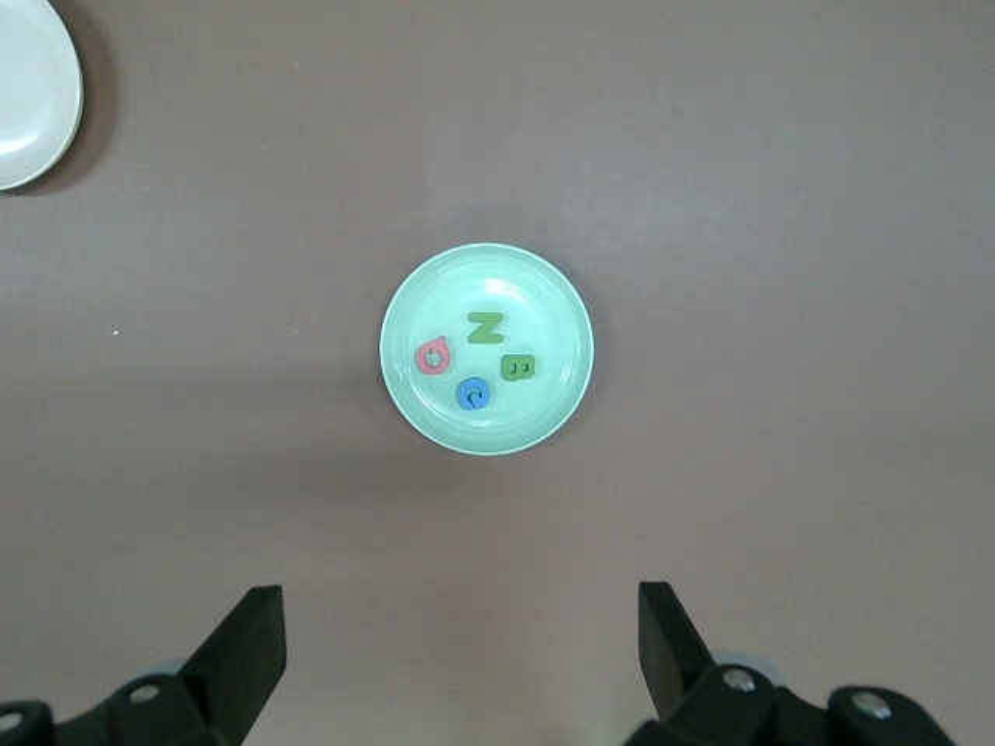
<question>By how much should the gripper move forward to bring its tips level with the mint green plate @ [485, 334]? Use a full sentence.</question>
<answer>Moving straight along its axis, the tool tip reaches the level of the mint green plate @ [485, 334] after 42.2 centimetres.</answer>
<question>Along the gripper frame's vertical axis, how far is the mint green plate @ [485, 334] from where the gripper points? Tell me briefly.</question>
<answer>Move the gripper 5.0 centimetres up.</answer>
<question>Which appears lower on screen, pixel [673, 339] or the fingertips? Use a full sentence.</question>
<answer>The fingertips are lower in the camera image.</answer>
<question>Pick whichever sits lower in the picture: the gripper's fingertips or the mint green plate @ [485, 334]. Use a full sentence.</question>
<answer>The gripper's fingertips are lower in the picture.</answer>
